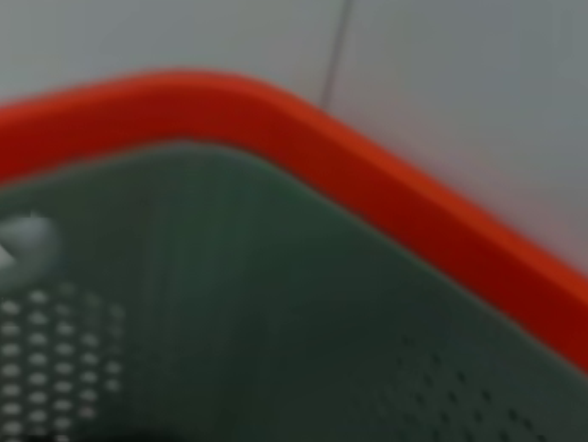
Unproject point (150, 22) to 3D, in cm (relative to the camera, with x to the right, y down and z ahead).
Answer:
(-5.6, -7.7, 40.0)

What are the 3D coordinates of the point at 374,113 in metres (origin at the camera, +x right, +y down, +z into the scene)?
(0.027, -0.035, 0.336)

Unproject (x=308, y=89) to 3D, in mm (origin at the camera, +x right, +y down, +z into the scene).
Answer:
(5, -46, 354)

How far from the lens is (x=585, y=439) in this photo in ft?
0.986

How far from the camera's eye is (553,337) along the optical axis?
0.296 m

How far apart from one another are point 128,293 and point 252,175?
0.229 ft

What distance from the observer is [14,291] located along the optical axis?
0.346m

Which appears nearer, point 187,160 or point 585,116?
point 585,116

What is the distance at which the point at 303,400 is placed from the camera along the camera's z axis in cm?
37.9

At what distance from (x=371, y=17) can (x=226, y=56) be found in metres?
0.072

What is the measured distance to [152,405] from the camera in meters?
0.417

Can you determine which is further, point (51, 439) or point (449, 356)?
point (51, 439)

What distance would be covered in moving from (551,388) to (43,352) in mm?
178

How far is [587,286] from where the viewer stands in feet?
0.953

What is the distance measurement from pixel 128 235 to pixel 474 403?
13.0cm

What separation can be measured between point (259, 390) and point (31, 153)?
0.131 meters

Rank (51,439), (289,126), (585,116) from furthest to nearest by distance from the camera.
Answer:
(51,439)
(289,126)
(585,116)

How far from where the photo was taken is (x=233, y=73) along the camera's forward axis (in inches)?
14.83

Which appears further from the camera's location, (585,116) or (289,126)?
(289,126)

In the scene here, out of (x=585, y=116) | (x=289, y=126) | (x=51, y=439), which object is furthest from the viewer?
(x=51, y=439)

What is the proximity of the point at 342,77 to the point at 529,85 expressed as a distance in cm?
7.2

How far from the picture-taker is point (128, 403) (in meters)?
0.415

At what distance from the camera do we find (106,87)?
0.331 metres
